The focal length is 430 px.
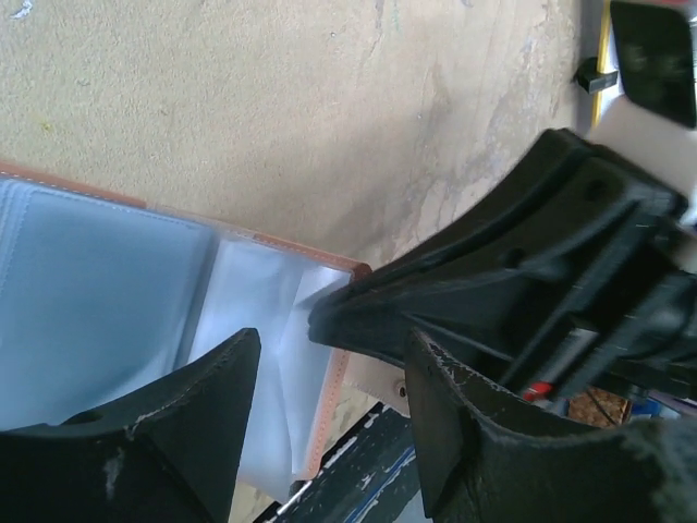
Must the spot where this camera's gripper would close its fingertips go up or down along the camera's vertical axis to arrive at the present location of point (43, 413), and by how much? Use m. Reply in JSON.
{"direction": "down", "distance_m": 0.020}

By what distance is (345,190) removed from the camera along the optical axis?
0.720ft

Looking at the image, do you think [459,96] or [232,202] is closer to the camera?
[232,202]

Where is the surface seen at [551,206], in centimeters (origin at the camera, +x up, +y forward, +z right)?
(2.0, 14.4, 6.7)

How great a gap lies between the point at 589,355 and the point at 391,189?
5.46 inches

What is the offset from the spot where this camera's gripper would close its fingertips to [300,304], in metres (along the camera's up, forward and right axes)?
(0.009, 0.021, -0.013)

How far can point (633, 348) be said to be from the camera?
0.533 ft

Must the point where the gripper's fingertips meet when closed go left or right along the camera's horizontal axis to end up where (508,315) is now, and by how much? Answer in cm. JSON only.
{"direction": "right", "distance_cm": 6.7}

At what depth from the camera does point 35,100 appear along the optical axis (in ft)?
0.387

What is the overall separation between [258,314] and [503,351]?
0.096 meters

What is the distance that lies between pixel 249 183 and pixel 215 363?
9.2 centimetres

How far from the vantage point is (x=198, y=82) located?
151 mm

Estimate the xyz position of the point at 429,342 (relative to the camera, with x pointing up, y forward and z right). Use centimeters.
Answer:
(-2.3, 12.4, 2.2)

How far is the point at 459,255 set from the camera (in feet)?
0.535

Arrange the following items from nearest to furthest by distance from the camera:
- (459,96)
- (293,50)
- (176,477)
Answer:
(176,477) < (293,50) < (459,96)

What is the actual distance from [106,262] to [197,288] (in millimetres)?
35

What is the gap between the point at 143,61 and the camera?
0.136m

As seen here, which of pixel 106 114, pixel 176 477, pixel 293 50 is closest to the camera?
pixel 176 477

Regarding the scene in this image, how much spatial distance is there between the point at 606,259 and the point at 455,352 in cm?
6.4

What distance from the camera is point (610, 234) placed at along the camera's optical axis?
0.132 metres

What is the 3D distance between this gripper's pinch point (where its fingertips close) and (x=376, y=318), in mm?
21

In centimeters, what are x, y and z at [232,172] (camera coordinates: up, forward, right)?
(3.7, 16.9, -4.8)

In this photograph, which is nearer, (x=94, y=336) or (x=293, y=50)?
(x=94, y=336)

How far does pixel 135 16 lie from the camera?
5.18 inches

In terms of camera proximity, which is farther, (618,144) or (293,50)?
(293,50)

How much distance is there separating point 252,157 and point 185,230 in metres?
0.042

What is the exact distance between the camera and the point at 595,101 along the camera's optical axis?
17.72 inches
